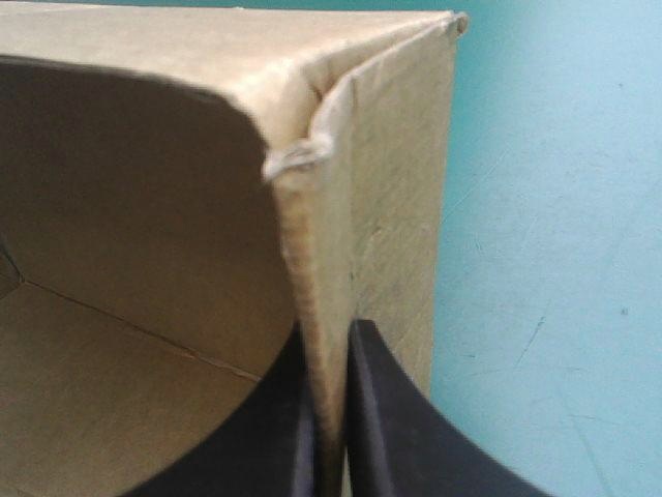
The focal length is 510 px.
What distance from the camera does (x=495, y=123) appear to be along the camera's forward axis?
0.982ft

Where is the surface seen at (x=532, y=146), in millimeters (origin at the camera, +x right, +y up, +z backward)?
(111, 43, -283)

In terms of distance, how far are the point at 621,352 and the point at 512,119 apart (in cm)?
14.3

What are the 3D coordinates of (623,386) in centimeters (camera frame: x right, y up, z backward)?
(11.5, -6.4, -20.3)

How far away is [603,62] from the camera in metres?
0.303

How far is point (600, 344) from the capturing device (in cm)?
21.4

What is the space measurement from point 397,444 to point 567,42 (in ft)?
1.043

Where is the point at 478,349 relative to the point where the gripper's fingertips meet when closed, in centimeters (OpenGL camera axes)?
(6.4, -2.3, -10.3)

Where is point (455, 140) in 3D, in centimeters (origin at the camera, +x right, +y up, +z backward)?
(7.4, 4.9, -30.0)

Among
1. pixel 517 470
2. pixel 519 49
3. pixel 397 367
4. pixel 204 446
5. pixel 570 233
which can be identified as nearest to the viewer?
pixel 204 446

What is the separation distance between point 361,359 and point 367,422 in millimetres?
20

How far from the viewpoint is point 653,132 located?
10.53 inches

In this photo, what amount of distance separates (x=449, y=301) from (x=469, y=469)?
18.1 centimetres

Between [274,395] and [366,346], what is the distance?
24 mm

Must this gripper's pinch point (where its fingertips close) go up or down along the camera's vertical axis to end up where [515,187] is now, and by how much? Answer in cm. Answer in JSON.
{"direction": "up", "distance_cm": 5.1}

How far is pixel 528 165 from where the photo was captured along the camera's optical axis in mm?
277

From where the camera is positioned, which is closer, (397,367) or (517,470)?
(397,367)

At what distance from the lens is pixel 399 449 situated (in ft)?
0.231

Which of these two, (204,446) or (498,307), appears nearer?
(204,446)

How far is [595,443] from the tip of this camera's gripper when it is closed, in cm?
13.1

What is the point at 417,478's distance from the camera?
0.062 metres

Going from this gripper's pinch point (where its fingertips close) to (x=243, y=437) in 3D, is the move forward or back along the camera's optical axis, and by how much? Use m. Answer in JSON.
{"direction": "back", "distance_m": 0.050}

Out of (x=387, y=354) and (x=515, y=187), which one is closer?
(x=387, y=354)

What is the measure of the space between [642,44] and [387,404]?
311 millimetres

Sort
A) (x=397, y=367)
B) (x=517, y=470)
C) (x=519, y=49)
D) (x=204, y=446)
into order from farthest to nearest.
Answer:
1. (x=519, y=49)
2. (x=517, y=470)
3. (x=397, y=367)
4. (x=204, y=446)

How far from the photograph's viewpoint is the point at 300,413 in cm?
8.0

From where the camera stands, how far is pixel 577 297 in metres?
0.228
